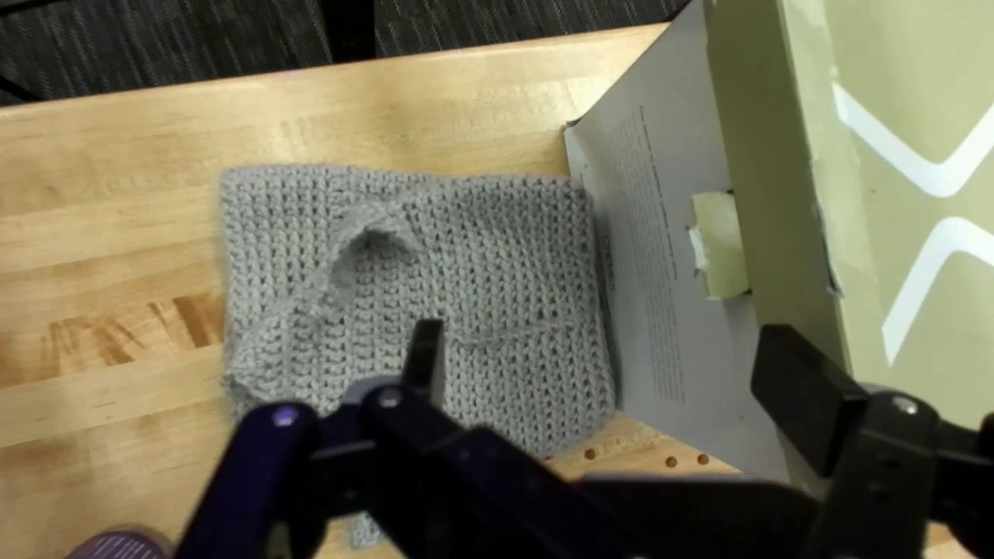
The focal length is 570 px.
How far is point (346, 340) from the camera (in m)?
0.276
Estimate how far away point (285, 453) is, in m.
0.095
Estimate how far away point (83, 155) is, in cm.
27.3
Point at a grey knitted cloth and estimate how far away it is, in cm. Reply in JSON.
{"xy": [466, 294], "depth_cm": 27.6}
